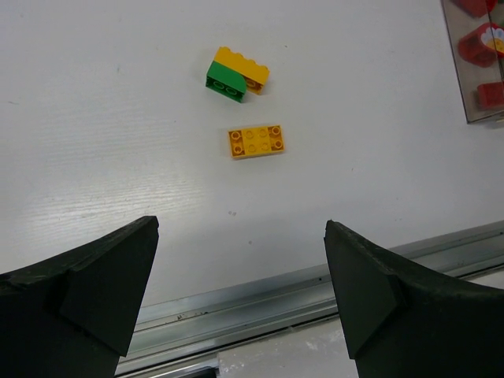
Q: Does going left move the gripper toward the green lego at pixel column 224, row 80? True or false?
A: True
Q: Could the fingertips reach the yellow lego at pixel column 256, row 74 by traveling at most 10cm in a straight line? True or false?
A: False
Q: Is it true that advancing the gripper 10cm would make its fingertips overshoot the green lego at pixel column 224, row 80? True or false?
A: False
